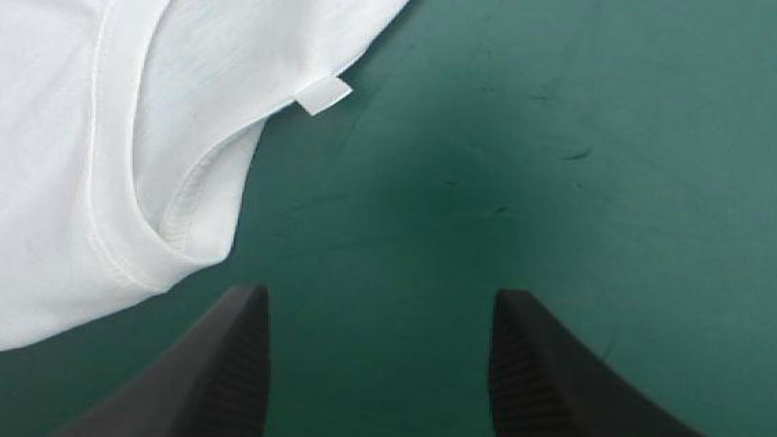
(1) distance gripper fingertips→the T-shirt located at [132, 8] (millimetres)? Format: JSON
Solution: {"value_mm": 173}
